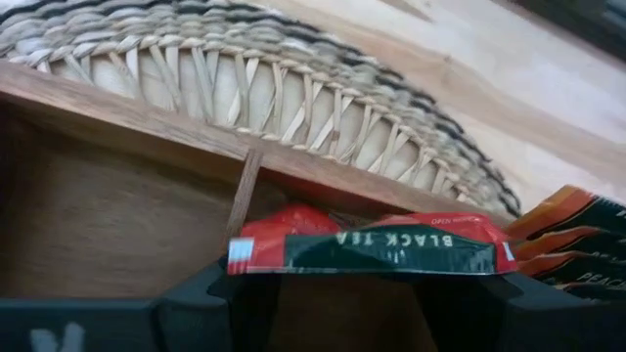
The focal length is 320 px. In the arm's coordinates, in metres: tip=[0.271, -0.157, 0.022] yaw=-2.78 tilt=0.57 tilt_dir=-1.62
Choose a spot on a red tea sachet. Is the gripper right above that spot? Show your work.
Red tea sachet: pixel (367, 257)
Spot straight below the gripper: (317, 231)
Error right in the picture ≈ -0.011 m (measured parallel to the ground, though from here the point appears right of the landing spot)
Error up in the picture ≈ -0.004 m
Picture right, in the arm's axes = (cos(yaw), sin(yaw)) = (cos(-2.78), sin(-2.78)) = (-0.935, -0.354)
Picture up, in the arm's axes = (-sin(yaw), cos(yaw)) = (0.354, -0.935)
Move = error right * picture right + error up * picture up = -0.011 * (-0.935, -0.354) + (-0.004) * (0.354, -0.935) = (0.009, 0.008) m
New position = tip + move = (0.271, -0.157) + (0.009, 0.008) = (0.280, -0.149) m
Distance to move = sqrt(0.009^2 + 0.008^2) = 0.012 m
Lined up (within 0.02 m)? 0.012 < 0.02, so yes
